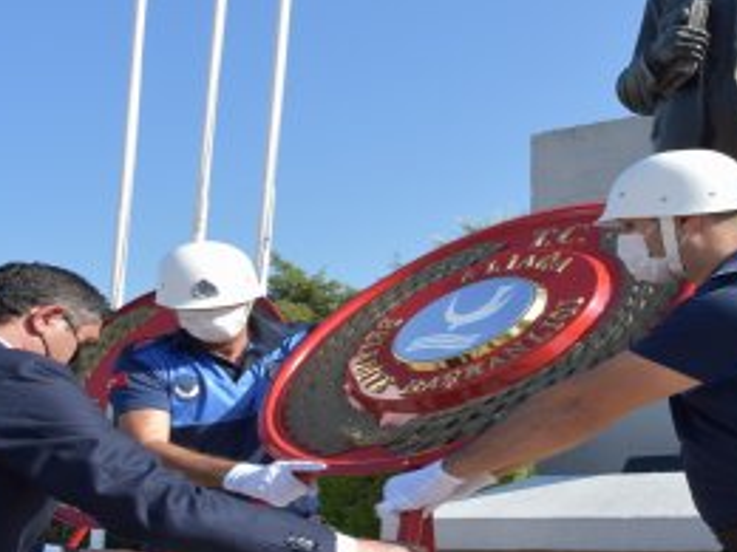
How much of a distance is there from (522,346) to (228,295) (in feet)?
3.48

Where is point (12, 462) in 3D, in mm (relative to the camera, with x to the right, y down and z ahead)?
(-535, 286, 2266)

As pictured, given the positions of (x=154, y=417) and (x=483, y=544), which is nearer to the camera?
(x=154, y=417)

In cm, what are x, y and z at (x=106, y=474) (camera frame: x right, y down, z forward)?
(-39, 30, 224)

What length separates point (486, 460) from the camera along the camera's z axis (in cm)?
223

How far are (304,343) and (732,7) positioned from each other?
121 inches

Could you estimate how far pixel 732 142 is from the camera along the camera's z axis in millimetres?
5308

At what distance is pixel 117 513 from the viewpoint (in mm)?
2233

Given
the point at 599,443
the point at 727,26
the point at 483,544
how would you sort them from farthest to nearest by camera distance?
the point at 599,443 > the point at 483,544 > the point at 727,26

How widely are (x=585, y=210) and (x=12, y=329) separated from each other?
105 centimetres

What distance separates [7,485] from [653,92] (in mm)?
3691

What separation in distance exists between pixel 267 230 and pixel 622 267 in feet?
37.9

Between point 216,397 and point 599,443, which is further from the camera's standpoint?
point 599,443

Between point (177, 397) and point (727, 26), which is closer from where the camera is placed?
point (177, 397)

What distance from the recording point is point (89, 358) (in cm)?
490

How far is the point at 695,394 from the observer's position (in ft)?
7.61

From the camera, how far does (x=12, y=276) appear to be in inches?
105

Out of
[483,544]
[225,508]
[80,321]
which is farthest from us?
[483,544]

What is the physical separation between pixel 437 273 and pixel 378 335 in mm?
237

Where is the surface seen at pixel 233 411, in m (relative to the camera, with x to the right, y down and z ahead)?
(-0.33, 0.34, 3.61)

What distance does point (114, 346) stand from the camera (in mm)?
4583

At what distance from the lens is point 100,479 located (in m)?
2.23

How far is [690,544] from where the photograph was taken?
18.6ft
